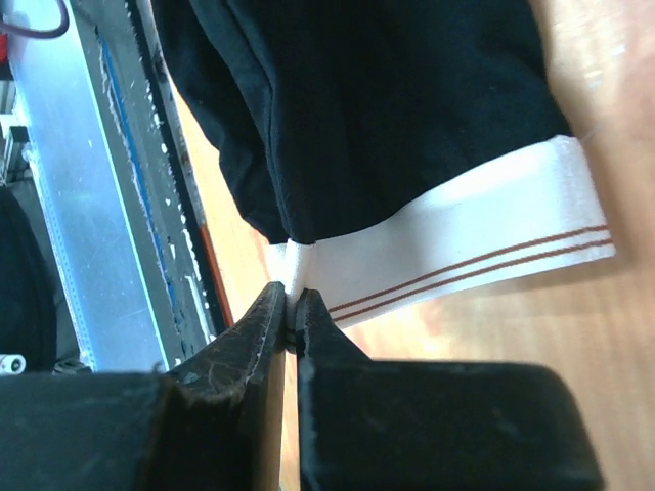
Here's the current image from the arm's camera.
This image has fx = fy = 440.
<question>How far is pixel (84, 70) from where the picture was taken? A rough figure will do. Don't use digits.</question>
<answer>seventeen inches</answer>
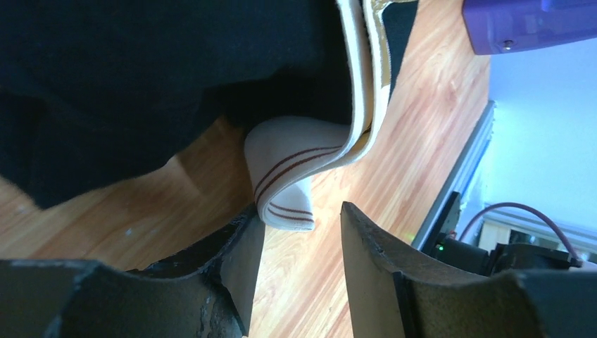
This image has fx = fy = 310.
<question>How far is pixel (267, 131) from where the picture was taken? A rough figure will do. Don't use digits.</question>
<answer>four inches</answer>
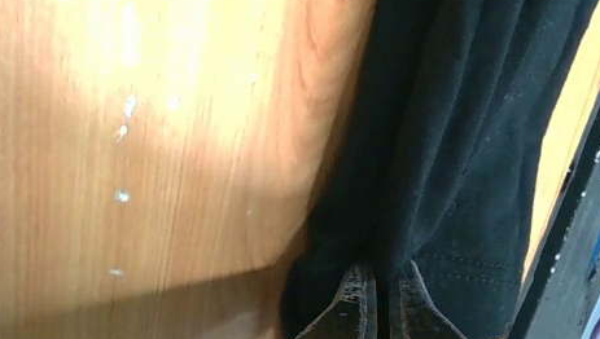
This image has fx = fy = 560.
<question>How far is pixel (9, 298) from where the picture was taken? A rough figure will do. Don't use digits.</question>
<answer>four inches</answer>
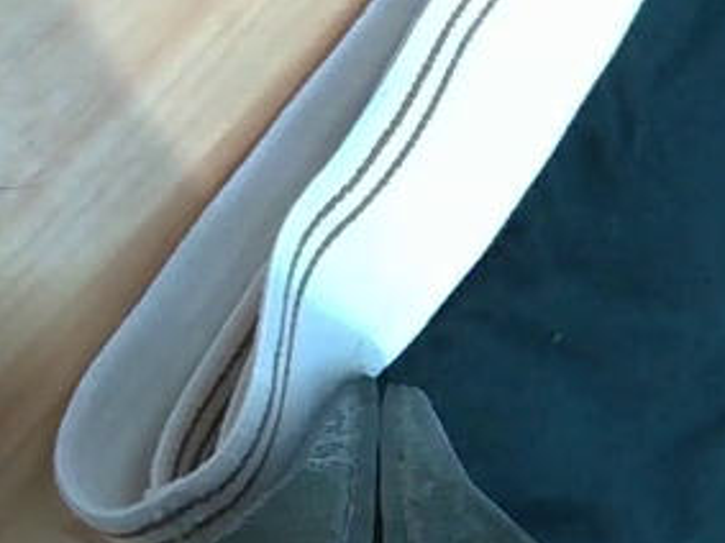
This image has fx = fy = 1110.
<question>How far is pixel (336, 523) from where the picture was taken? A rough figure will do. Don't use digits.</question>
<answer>four inches</answer>
